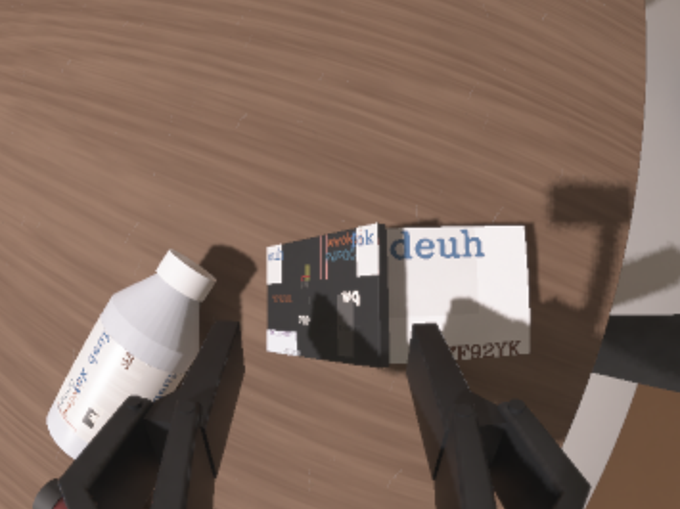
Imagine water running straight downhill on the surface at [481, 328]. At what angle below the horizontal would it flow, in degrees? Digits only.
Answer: 0
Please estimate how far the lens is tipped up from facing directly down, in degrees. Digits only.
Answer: 7
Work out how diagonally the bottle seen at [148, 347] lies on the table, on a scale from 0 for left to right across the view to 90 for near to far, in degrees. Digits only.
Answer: 57
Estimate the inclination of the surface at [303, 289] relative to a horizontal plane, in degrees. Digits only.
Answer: 49
